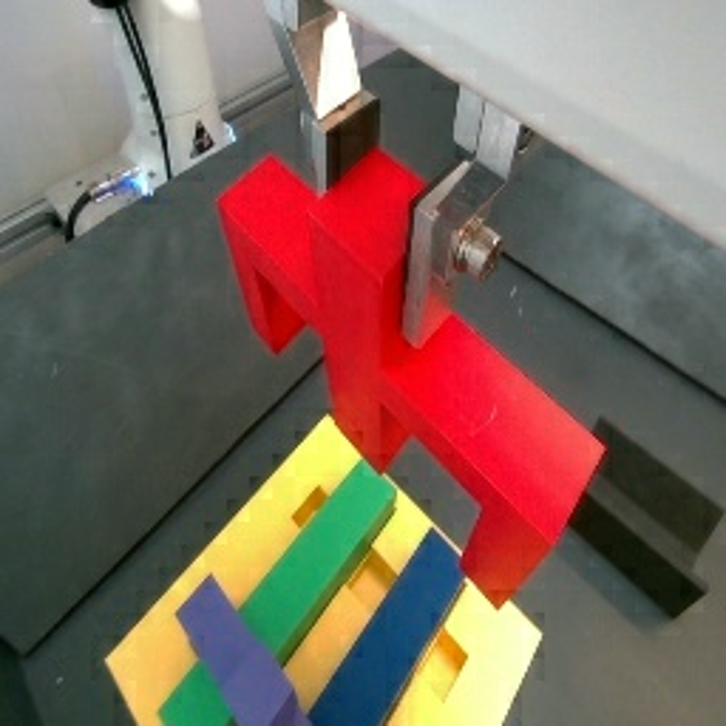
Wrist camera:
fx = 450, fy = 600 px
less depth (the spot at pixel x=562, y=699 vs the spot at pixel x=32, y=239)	The spot at pixel x=562, y=699
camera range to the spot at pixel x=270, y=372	50 cm
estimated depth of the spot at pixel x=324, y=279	14 cm
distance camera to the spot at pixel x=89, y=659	37 cm
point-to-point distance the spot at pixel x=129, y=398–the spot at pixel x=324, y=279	34 cm
